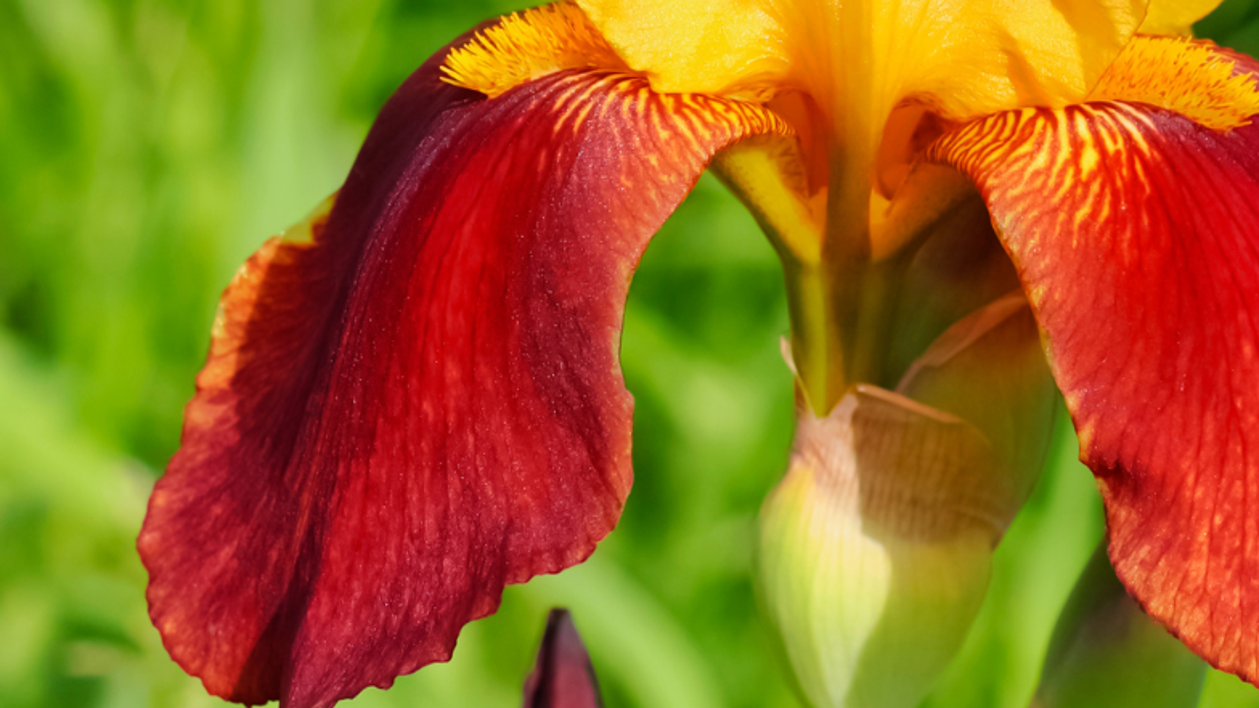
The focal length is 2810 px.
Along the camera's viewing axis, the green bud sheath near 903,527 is 243 mm out.
